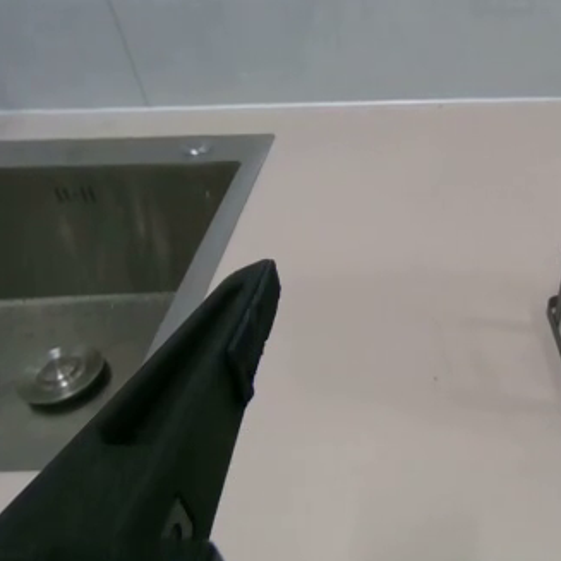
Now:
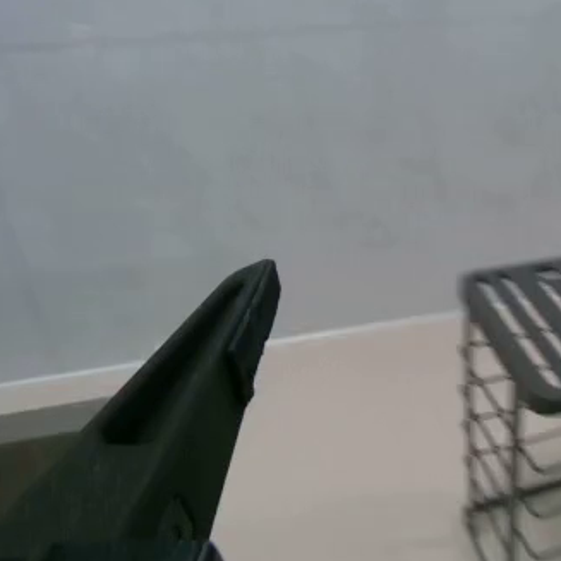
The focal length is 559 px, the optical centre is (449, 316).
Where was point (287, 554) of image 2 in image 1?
[364, 313]
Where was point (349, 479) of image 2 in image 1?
[432, 251]
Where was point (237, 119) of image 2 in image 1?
out of view
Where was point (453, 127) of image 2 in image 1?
out of view
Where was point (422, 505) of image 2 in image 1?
[508, 289]
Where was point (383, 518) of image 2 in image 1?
[465, 295]
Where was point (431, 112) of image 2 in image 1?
out of view
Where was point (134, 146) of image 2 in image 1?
out of view
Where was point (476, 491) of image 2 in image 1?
out of view
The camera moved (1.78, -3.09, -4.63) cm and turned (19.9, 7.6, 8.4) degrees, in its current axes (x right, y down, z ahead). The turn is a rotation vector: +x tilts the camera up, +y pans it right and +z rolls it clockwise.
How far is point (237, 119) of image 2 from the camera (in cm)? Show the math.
Match in image 1: out of view, so can't triangulate
Estimated depth ~ 62.0 cm
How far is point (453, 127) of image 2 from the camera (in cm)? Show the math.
Match in image 1: out of view, so can't triangulate
Estimated depth ~ 67.6 cm
